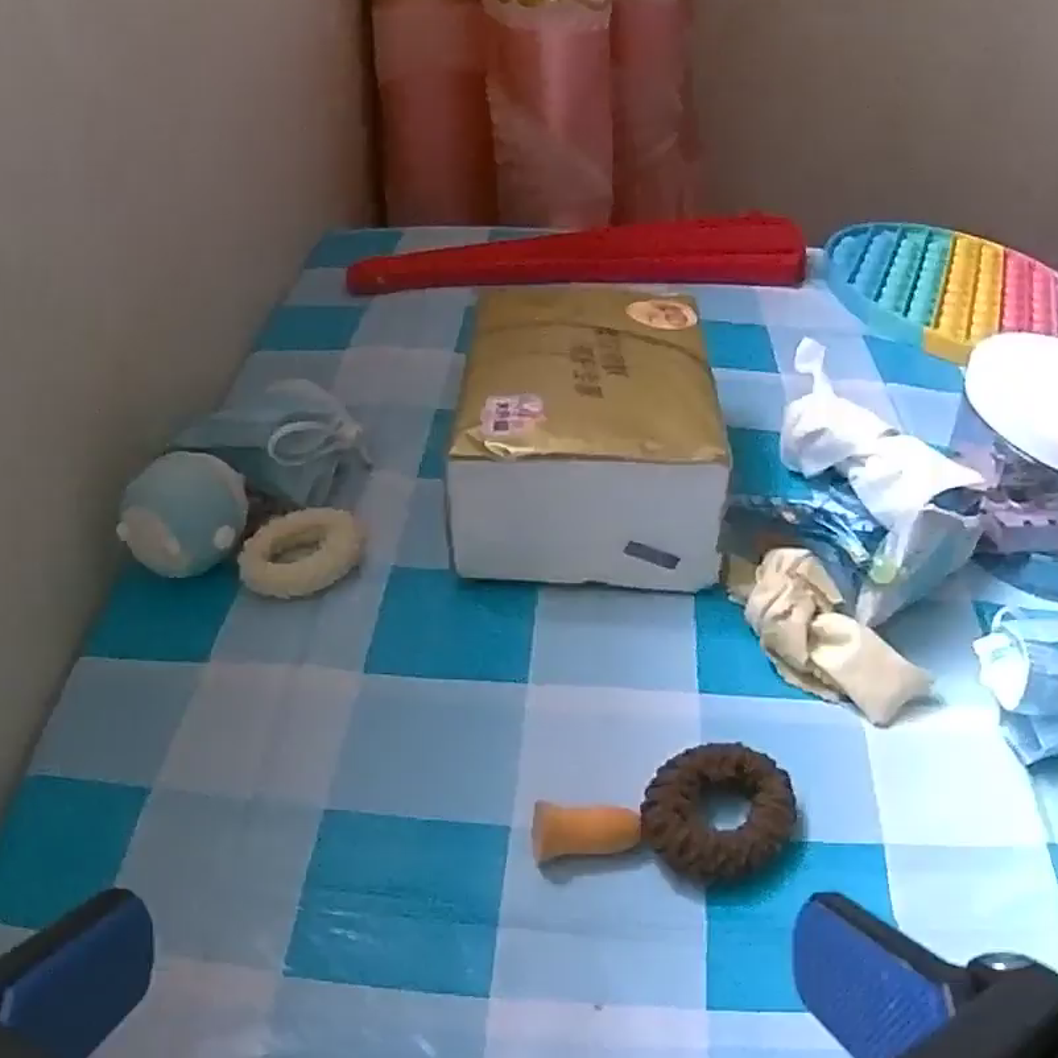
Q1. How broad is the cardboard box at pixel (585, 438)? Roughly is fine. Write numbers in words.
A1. Ten centimetres

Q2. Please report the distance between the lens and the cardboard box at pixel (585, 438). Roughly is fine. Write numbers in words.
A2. Thirty-three centimetres

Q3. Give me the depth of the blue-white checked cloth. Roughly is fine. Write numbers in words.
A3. Thirty-one centimetres

